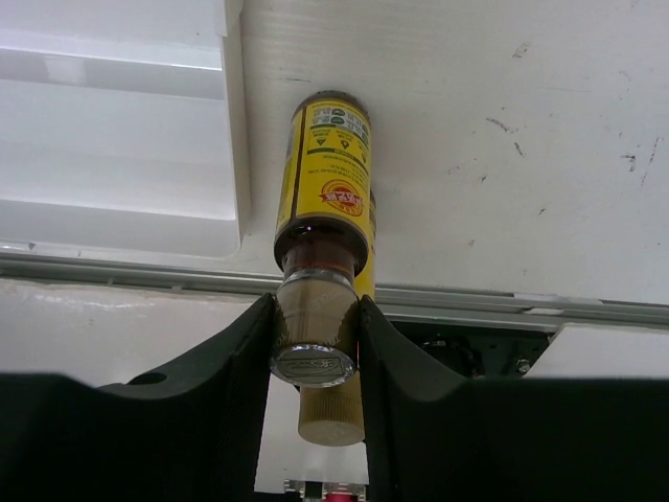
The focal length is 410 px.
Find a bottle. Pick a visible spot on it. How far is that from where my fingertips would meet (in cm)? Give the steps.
Where the fingertips would meet: at (317, 302), depth ~ 14.9 cm
Bottle: at (324, 229), depth ~ 15.6 cm
Ahead = object depth - fingertip depth = 15.6 - 14.9 = 0.7 cm
Right of the fingertips ~ 0.2 cm
Down from the fingertips ~ -2.7 cm
Distance = sqrt(ahead**2 + right**2 + down**2) = sqrt(0.7**2 + 0.2**2 + (-2.7)**2) = 2.8 cm
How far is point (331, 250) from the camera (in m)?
0.150
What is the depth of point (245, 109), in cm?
22.4
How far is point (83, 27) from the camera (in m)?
0.192
